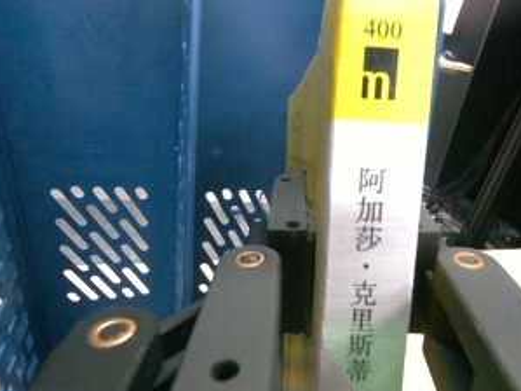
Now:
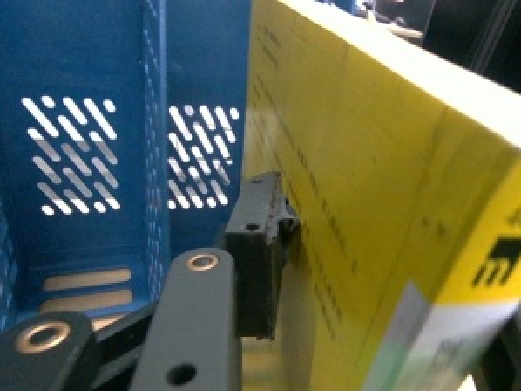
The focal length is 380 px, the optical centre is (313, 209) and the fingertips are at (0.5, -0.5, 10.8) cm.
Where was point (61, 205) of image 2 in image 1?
[88, 291]
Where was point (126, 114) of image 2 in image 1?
[158, 201]
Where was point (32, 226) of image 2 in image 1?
[56, 314]
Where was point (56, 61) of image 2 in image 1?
[87, 151]
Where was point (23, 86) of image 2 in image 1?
[52, 177]
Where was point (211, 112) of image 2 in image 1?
[251, 195]
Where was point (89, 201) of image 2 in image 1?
[117, 287]
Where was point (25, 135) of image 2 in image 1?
[52, 225]
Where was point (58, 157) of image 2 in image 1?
[86, 246]
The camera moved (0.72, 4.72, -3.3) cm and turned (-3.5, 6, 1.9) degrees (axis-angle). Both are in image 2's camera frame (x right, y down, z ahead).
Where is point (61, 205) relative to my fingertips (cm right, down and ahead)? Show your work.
In image 1: (88, 291)
Lens distortion: small
With the camera's turn undone = (88, 291) rotated by (3.5, -6, -1.9) degrees = (37, 280)
Parallax in y = 280 - 205 = 75 px
Pixels from centre = 280 - 209 = 71 px
Depth = (focal length * move down - pixels from centre * move ahead) / parallax = (380 * 4.72 - 71 * (-3.3)) / 75 = (1793.6 - (-234.3)) / 75 = 2027.9 / 75 = 27.0 cm
Right of the camera ~ -18.1 cm
Down from the camera ~ -0.3 cm
Offset = (right, down, depth) - fingertips = (-18.1, -0.3, 27.0) - (0.5, -0.5, 10.8) = (-18.6, 0.2, 16.2) cm
If I closed now, would that point be between the fingertips? no
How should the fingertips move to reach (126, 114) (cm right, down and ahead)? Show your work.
In image 1: (158, 201)
Lens distortion: small
With the camera's turn undone = (158, 201) rotated by (3.5, -6, -1.9) degrees = (108, 183)
Parallax in y = 183 - 114 = 69 px
Pixels from centre = 183 - 209 = -26 px
Depth = (focal length * move down - pixels from centre * move ahead) / parallax = (380 * 4.72 - (-26) * (-3.3)) / 69 = (1793.6 - 85.8) / 69 = 1707.8 / 69 = 24.8 cm
Right of the camera = (x - centre x) * depth / focal length = (126 - 313) * 24.8 / 380 = -12.2 cm
Down from the camera = (y - centre y) * depth / focal length = (114 - 209) * 24.8 / 380 = -6.2 cm
Offset = (right, down, depth) - fingertips = (-12.2, -6.2, 24.8) - (0.5, -0.5, 10.8) = (-12.7, -5.7, 14.0) cm
If I closed now, would that point be between the fingertips? no
